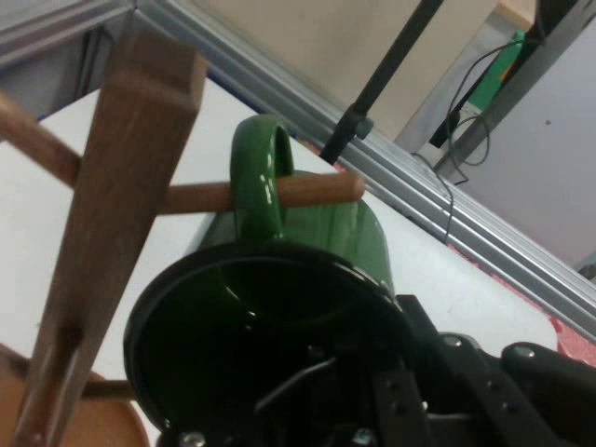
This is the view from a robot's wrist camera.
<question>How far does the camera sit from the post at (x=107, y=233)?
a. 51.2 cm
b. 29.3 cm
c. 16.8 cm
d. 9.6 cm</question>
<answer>c</answer>
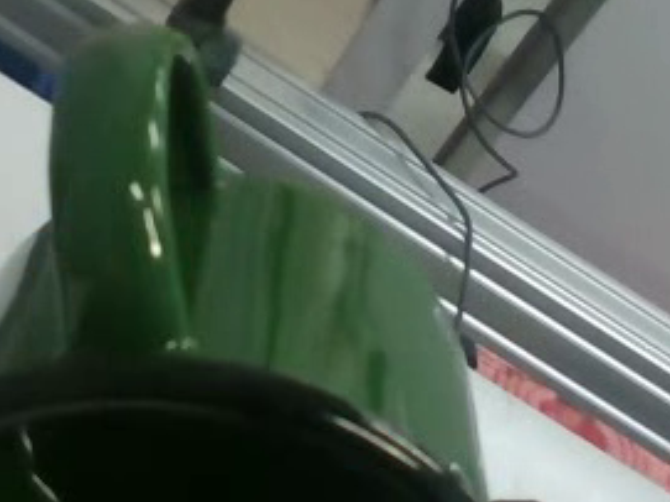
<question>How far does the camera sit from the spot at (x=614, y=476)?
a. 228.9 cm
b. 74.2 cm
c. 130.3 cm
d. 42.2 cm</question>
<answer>b</answer>
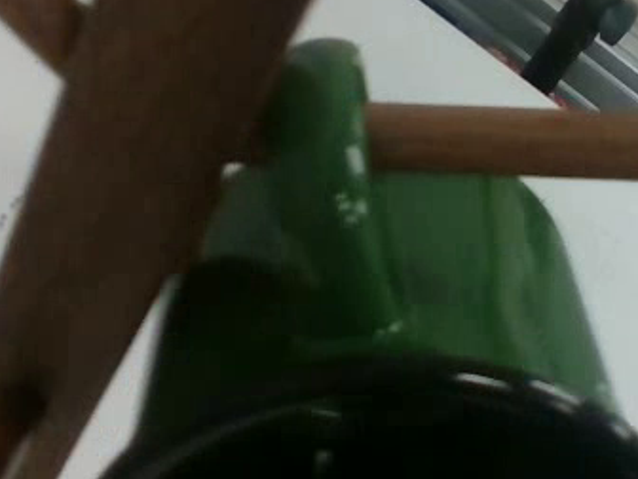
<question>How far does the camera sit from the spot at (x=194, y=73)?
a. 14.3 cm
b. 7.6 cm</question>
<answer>a</answer>
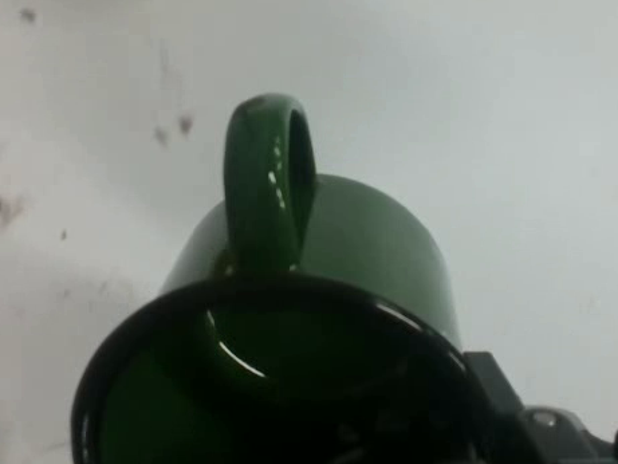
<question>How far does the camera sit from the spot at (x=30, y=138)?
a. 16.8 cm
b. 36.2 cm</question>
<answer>b</answer>
